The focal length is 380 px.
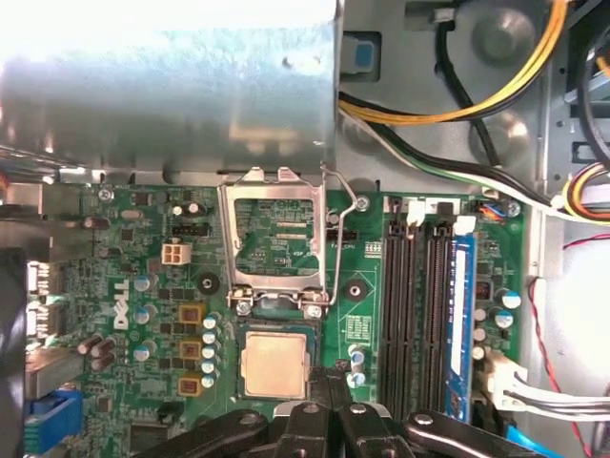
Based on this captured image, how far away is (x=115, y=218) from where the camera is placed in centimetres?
19.7

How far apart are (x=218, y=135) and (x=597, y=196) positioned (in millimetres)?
150

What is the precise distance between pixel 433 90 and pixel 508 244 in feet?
0.285

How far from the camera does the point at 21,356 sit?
0.148 meters

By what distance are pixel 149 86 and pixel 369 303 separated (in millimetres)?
145

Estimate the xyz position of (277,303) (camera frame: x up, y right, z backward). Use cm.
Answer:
(-3.5, -1.3, -18.8)

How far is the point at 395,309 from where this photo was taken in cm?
18.1

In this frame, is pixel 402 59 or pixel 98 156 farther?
pixel 402 59

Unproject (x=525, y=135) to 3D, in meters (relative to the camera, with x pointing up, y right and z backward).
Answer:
(0.050, 0.113, -0.190)

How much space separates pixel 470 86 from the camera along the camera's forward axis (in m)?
0.193

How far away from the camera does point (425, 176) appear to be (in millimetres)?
193

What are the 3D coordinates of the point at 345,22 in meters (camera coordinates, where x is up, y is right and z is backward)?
(0.111, 0.022, -0.196)

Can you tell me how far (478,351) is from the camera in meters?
0.173

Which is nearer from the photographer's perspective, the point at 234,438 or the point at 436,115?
the point at 234,438

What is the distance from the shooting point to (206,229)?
19.2cm

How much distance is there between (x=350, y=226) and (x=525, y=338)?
106 mm

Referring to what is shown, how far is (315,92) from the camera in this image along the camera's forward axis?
0.074 m

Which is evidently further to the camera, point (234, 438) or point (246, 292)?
point (246, 292)

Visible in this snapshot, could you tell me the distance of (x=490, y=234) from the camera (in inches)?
7.22

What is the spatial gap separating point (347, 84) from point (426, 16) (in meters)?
0.053

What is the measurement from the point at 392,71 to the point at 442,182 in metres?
0.064

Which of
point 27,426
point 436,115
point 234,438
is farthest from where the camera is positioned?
point 27,426

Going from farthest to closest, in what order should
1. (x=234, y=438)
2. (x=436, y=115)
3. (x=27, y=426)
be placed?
1. (x=27, y=426)
2. (x=436, y=115)
3. (x=234, y=438)
